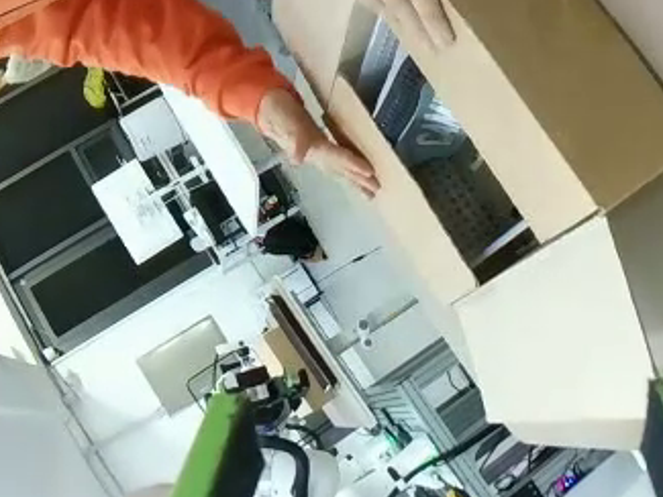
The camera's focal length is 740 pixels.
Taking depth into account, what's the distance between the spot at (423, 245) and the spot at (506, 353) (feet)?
0.6 ft
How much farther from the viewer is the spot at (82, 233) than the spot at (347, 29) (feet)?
16.9 ft
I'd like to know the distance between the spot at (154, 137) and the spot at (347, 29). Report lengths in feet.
15.7 ft
